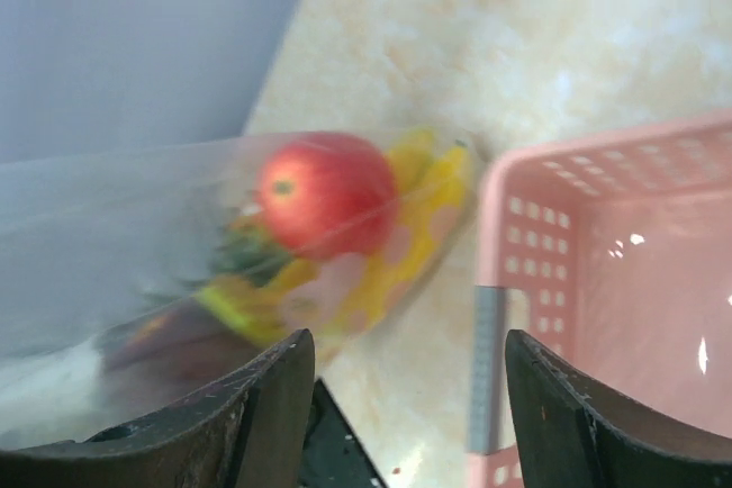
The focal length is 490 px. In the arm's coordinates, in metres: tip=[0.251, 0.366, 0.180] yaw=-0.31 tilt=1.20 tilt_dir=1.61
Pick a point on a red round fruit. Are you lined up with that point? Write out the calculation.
Red round fruit: at (328, 199)
Where the gripper would land if lowered vertically: (612, 352)
Gap right in the image ≈ -0.098 m
Gap up in the image ≈ 0.079 m
Image right, in the arm's axes = (cos(yaw), sin(yaw)) = (cos(-0.31), sin(-0.31)) = (0.952, -0.305)
Image up, in the arm's axes = (-sin(yaw), cos(yaw)) = (0.305, 0.952)
Move = gap right × image right + gap up × image up = -0.098 × (0.952, -0.305) + 0.079 × (0.305, 0.952) = (-0.069, 0.105) m
Target = tip + move = (0.251, 0.366) + (-0.069, 0.105) = (0.182, 0.471) m
Length of the move = √((-0.069)² + 0.105²) = 0.126 m
Lined up (within 0.02 m)? 0.126 ≥ 0.02, so no
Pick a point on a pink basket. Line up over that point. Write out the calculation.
Pink basket: at (689, 238)
Where the gripper would land if lowered vertically: (612, 352)
Gap right in the image ≈ 0.046 m
Gap up in the image ≈ 0.057 m
Image right, in the arm's axes = (cos(yaw), sin(yaw)) = (cos(-0.31), sin(-0.31)) = (0.952, -0.305)
Image up, in the arm's axes = (-sin(yaw), cos(yaw)) = (0.305, 0.952)
Move = gap right × image right + gap up × image up = 0.046 × (0.952, -0.305) + 0.057 × (0.305, 0.952) = (0.061, 0.040) m
Target = tip + move = (0.251, 0.366) + (0.061, 0.040) = (0.312, 0.406) m
Length of the move = √(0.061² + 0.040²) = 0.073 m
Lined up already (within 0.02 m)? 0.073 ≥ 0.02, so no
